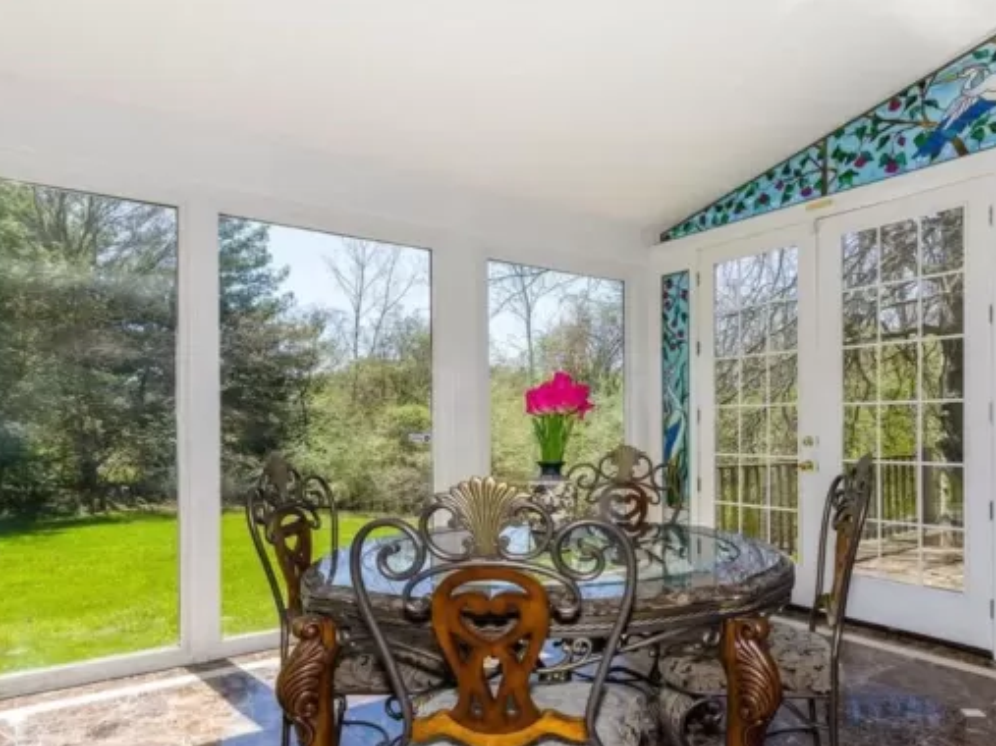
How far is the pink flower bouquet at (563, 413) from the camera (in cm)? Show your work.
Edge pixels: (560, 370), (560, 469)
True size ≈ 40.9 cm
Size in the image = 469 − 370 = 99 px
Focal length ≈ 770 px
Distance = focal length × true size ÷ size in the image = 770 × 40.9 ÷ 99 = 318.1 cm
